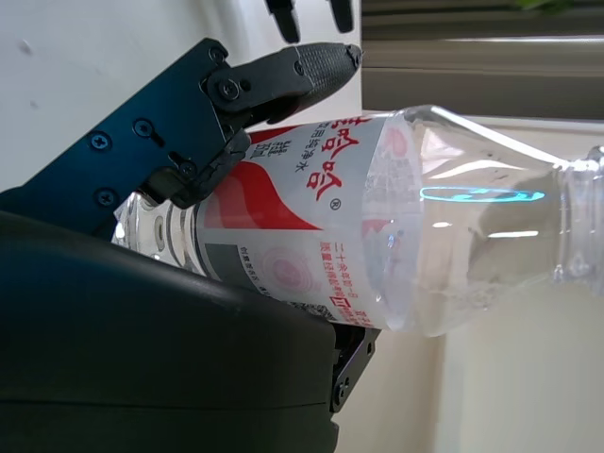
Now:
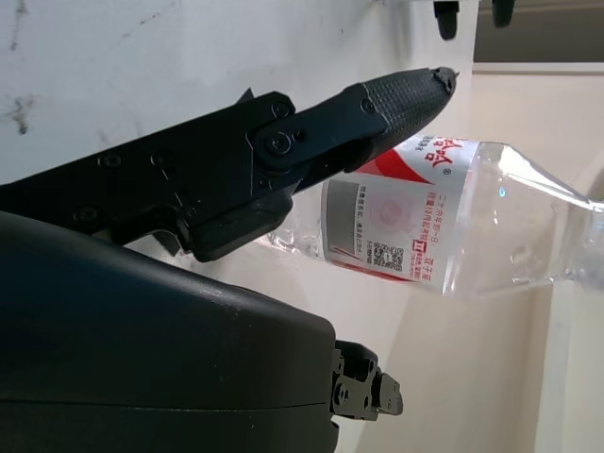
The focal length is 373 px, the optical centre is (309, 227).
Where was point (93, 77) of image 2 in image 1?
out of view
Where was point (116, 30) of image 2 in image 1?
out of view
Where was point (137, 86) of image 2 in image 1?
out of view
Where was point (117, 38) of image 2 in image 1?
out of view
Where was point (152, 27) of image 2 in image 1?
out of view
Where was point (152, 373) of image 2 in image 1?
on the gripper
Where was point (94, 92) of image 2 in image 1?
out of view
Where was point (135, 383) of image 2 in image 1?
on the gripper
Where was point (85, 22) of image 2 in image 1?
out of view
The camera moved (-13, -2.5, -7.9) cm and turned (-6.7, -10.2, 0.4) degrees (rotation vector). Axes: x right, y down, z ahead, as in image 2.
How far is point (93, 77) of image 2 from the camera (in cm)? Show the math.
In image 1: out of view, so can't triangulate
Depth by eye: about 11.6 cm
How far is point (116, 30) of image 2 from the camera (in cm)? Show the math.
In image 1: out of view, so can't triangulate
Depth by eye: about 12.0 cm
